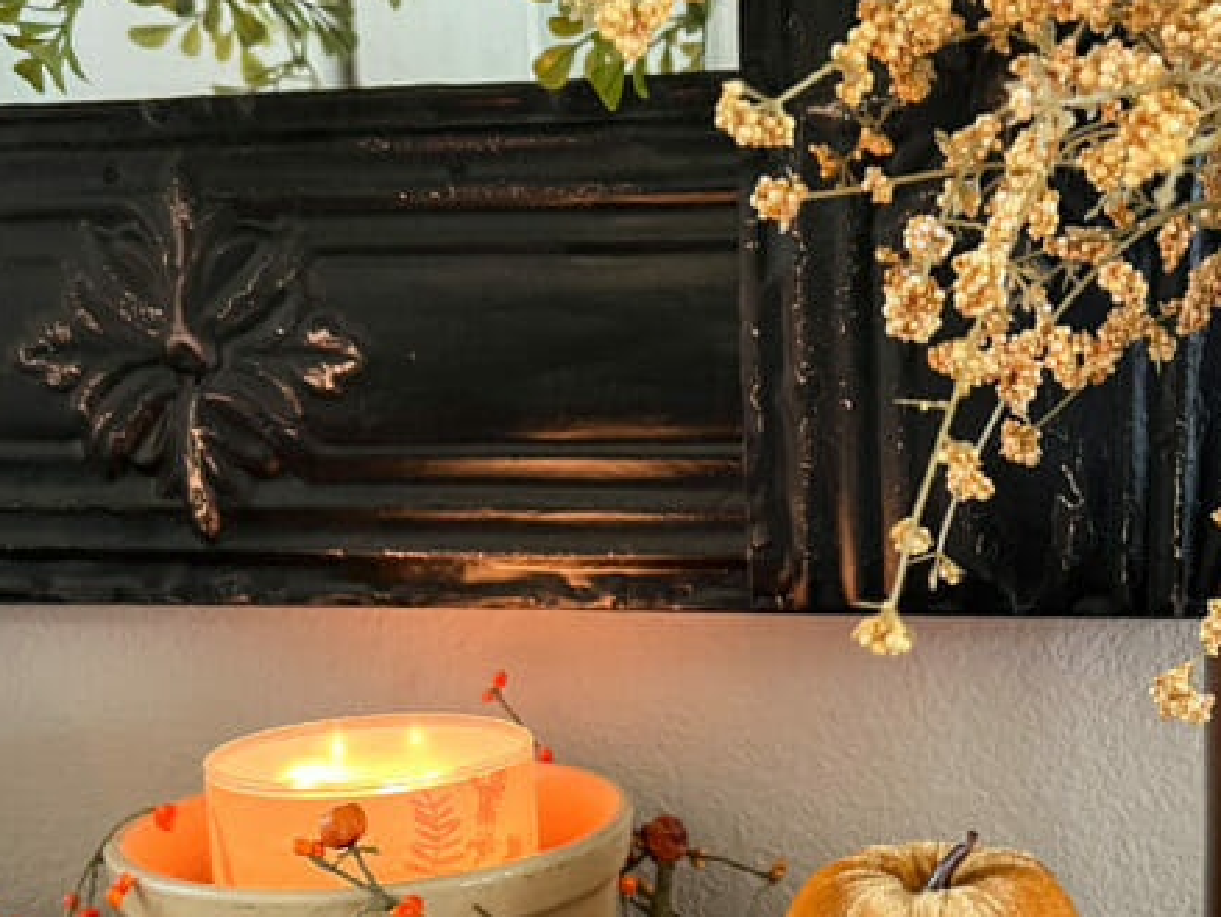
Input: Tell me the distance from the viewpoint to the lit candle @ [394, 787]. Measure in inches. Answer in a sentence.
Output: From the viewpoint of this photo, the lit candle @ [394, 787] is 29.7 inches away.
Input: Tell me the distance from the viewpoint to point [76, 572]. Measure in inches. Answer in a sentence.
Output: From the viewpoint of this photo, point [76, 572] is 35.6 inches away.
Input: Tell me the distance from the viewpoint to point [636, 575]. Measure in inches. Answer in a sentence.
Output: From the viewpoint of this photo, point [636, 575] is 33.6 inches away.
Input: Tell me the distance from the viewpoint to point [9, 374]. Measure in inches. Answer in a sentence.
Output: From the viewpoint of this photo, point [9, 374] is 35.2 inches away.
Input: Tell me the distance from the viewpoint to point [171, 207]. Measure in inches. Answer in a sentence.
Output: From the viewpoint of this photo, point [171, 207] is 34.0 inches away.
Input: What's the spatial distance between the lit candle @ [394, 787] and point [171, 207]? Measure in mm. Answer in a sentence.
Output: Going straight from the lit candle @ [394, 787] to point [171, 207] covers 246 millimeters.
